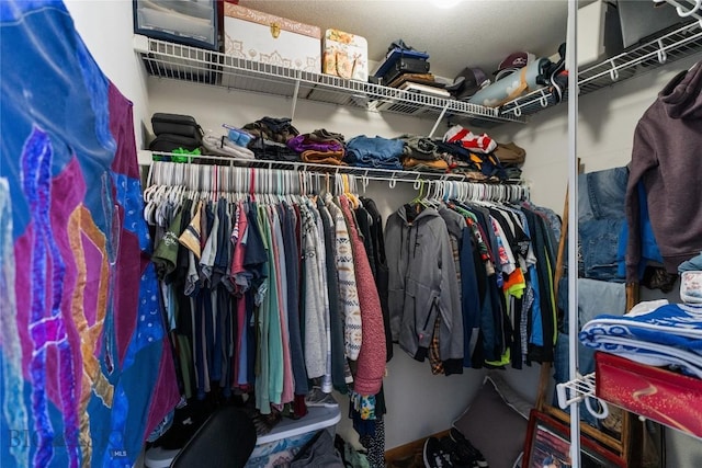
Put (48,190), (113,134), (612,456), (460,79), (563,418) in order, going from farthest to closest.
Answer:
(460,79)
(563,418)
(612,456)
(113,134)
(48,190)

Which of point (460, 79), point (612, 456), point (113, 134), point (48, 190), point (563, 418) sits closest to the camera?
point (48, 190)

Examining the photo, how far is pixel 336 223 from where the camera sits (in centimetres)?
132

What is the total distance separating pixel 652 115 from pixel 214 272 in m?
1.77

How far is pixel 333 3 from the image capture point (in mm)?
1467

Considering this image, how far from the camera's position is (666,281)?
4.05 ft

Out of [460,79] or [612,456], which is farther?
[460,79]

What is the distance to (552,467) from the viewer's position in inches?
57.9

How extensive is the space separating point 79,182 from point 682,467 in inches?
87.5

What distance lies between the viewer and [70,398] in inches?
16.8

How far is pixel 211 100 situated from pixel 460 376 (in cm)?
237

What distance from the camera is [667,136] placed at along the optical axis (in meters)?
1.13

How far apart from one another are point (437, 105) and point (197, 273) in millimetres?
1500

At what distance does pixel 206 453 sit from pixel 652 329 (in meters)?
1.00

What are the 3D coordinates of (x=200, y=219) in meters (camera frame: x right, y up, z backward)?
(-0.56, 0.05, -1.12)

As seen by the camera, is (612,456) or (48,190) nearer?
(48,190)

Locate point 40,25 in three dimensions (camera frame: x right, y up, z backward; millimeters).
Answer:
(-384, 257, -376)

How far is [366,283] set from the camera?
4.28 feet

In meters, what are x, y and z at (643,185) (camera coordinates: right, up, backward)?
(1.17, 0.19, -1.22)

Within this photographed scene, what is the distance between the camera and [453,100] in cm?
176

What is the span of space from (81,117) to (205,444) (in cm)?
80

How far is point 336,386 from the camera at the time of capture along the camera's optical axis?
124 centimetres

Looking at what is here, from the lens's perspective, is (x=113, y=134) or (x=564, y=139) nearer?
(x=113, y=134)
